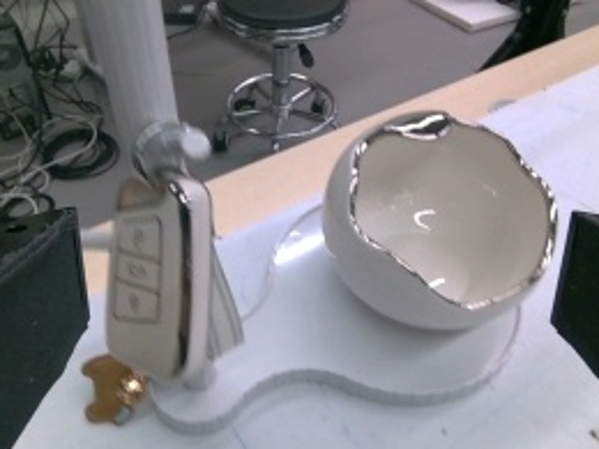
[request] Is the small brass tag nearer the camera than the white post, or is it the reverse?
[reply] The nearer one is the white post.
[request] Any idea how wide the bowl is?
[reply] Probably around 0.124 metres.
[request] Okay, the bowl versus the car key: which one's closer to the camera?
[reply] The car key is nearer the lens.
